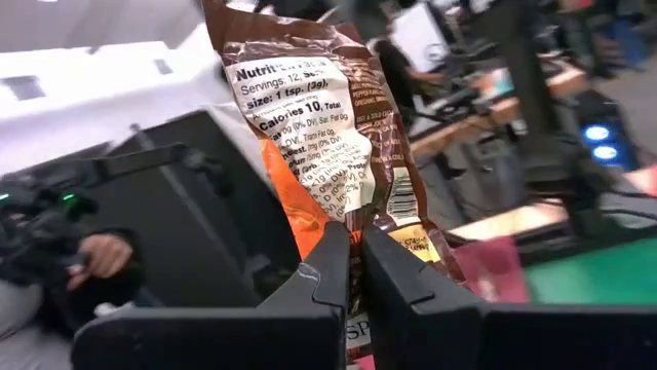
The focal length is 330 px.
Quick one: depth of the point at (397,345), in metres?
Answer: 0.069 metres.
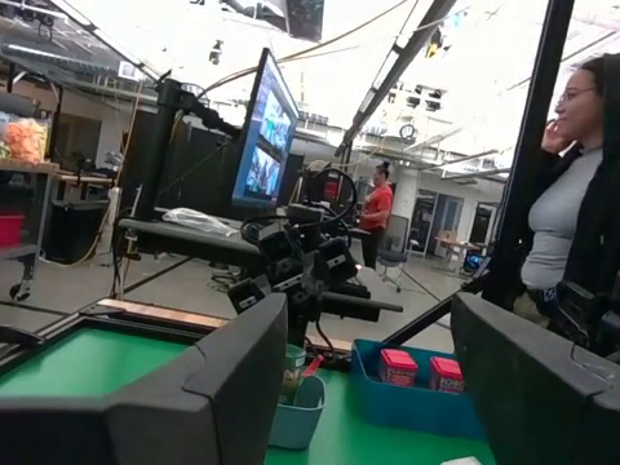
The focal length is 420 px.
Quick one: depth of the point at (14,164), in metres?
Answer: 2.656 metres.
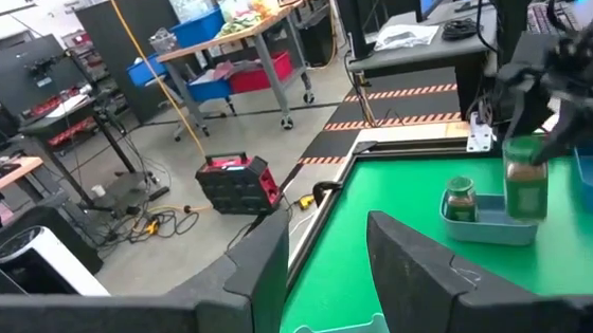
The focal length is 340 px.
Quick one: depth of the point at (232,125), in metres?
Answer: 4.090 metres.
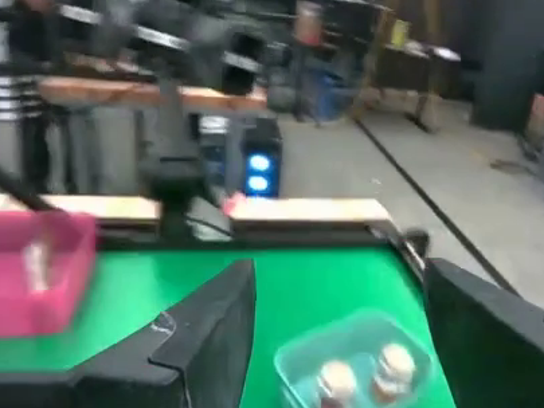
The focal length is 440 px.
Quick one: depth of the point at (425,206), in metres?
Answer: 2.908 metres.
